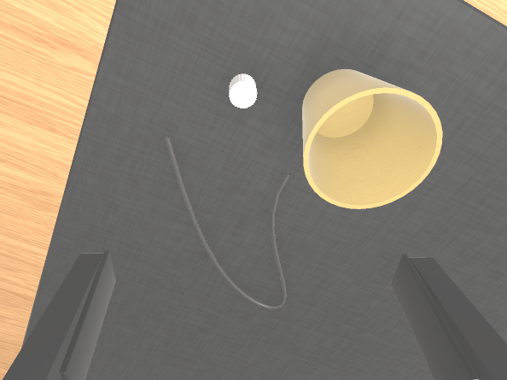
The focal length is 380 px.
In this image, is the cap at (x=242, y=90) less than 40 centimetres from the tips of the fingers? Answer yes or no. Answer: Yes
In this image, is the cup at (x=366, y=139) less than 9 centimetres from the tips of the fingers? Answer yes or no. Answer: No
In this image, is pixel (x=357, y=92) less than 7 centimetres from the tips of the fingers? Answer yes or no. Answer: No
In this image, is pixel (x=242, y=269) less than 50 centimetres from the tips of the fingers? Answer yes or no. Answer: Yes
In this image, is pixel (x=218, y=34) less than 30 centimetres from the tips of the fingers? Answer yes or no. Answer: Yes
